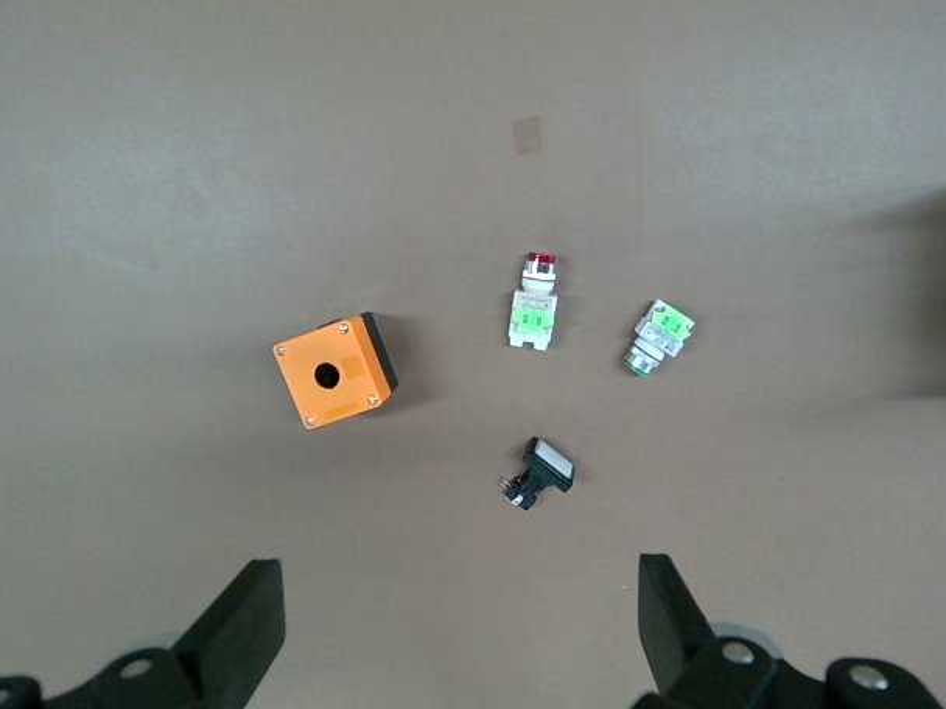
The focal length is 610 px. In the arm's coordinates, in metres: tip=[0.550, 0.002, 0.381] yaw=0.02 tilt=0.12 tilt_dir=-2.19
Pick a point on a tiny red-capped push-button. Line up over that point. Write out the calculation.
Tiny red-capped push-button: at (532, 307)
Spot straight below the gripper: (521, 335)
Error right in the picture ~ 0.010 m
Error up in the picture ~ 0.026 m
Picture right, in the arm's axes = (cos(yaw), sin(yaw)) = (cos(0.02), sin(0.02)) = (1.000, 0.020)
Picture up, in the arm's axes = (-sin(yaw), cos(yaw)) = (-0.020, 1.000)
Move = error right * picture right + error up * picture up = 0.010 * (1.000, 0.020) + 0.026 * (-0.020, 1.000) = (0.009, 0.026) m
Goal = tip + move = (0.550, 0.002) + (0.009, 0.026) = (0.559, 0.028) m
Length of the move = sqrt(0.009**2 + 0.026**2) = 0.028 m
Lined up before the move (within 0.02 m)? 0.028 >= 0.02, so no
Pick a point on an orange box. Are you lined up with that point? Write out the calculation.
Orange box: at (335, 370)
Spot straight below the gripper: (521, 335)
Error right in the picture ~ -0.159 m
Error up in the picture ~ -0.024 m
Picture right, in the arm's axes = (cos(yaw), sin(yaw)) = (cos(0.02), sin(0.02)) = (1.000, 0.020)
Picture up, in the arm's axes = (-sin(yaw), cos(yaw)) = (-0.020, 1.000)
Move = error right * picture right + error up * picture up = -0.159 * (1.000, 0.020) + (-0.024) * (-0.020, 1.000) = (-0.159, -0.027) m
Goal = tip + move = (0.550, 0.002) + (-0.159, -0.027) = (0.391, -0.025) m
Length of the move = sqrt((-0.159)**2 + (-0.027)**2) = 0.161 m
Lined up (within 0.02 m)? 0.161 >= 0.02, so no
